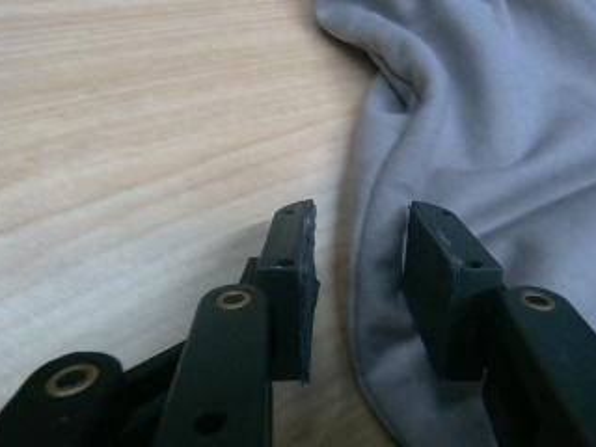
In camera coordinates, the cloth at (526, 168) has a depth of 12.7 cm.
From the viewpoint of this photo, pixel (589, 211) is 11.8 cm away.
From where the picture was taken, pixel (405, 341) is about 9.1 cm away.
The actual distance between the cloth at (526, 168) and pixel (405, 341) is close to 7.6 cm.
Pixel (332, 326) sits 9.4 cm from the camera.
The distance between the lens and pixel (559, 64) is 16.5 cm.
